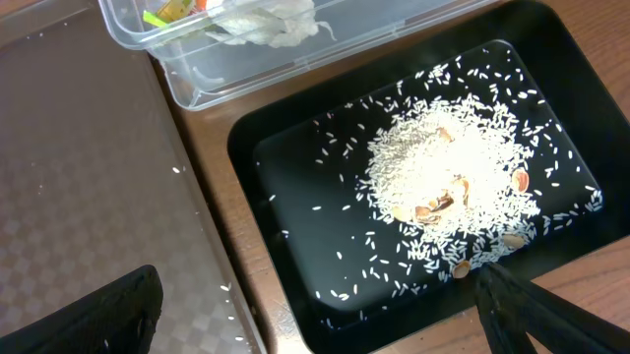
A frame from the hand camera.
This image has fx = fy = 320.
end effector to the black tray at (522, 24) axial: 8.5 in.
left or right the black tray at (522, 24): Right.
